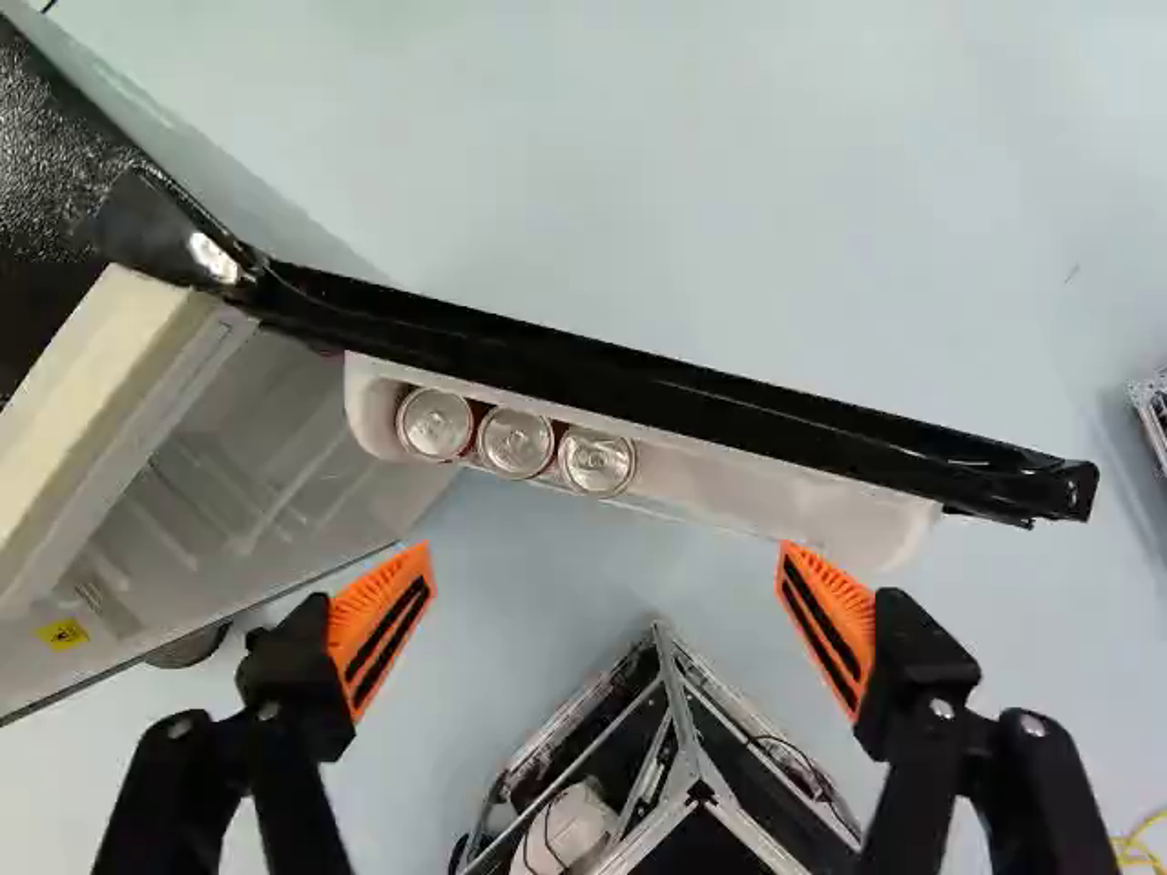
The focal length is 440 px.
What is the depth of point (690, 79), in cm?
100.1
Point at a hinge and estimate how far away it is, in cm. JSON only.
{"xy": [165, 234], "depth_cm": 21.7}
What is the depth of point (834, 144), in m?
1.003
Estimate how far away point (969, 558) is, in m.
1.005
